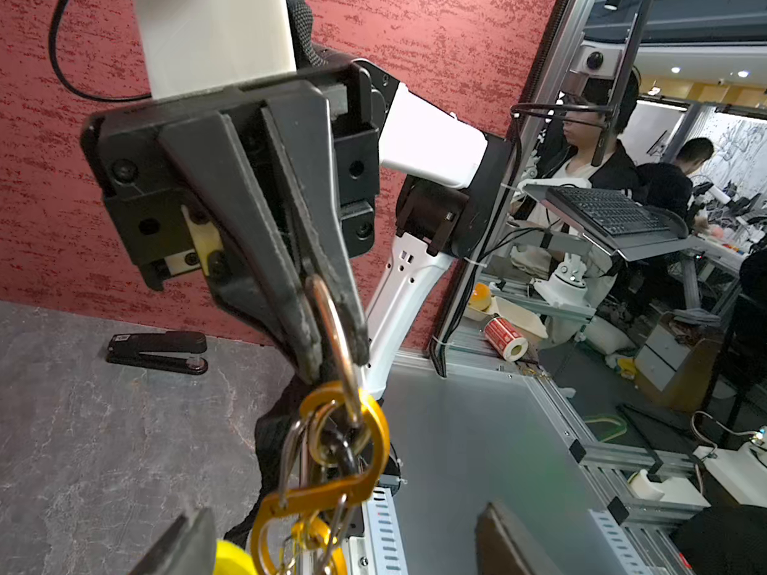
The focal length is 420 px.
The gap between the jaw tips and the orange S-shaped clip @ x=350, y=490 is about 7 millimeters.
